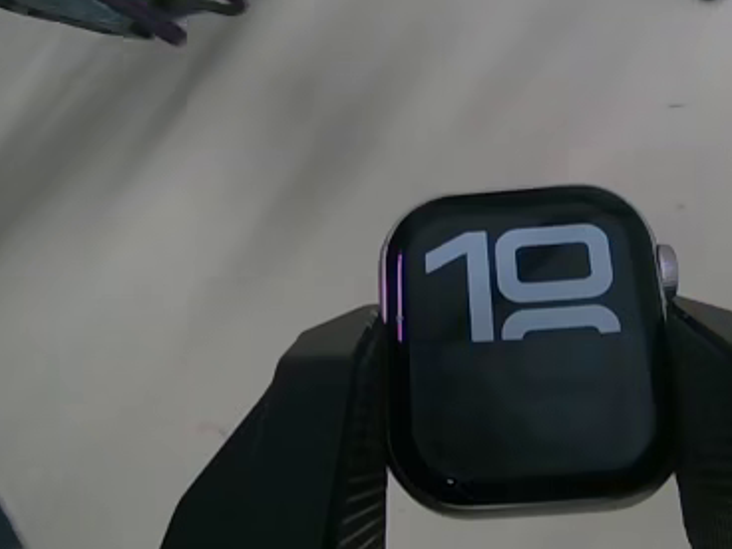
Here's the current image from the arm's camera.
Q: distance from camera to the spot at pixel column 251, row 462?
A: 69 mm
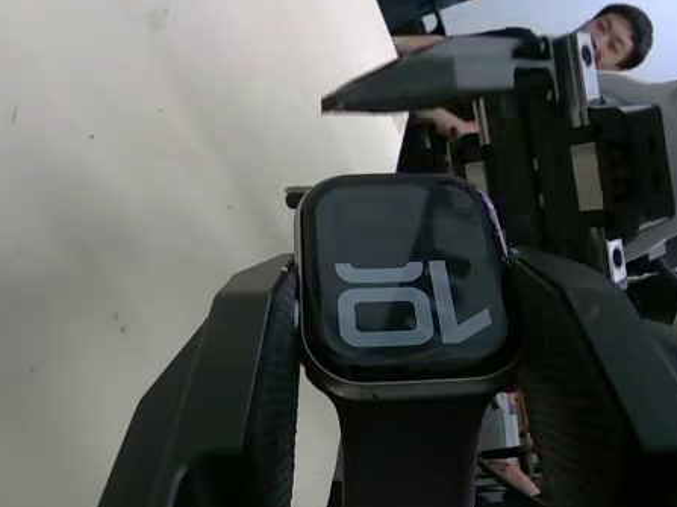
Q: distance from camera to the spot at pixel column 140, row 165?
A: 207 mm
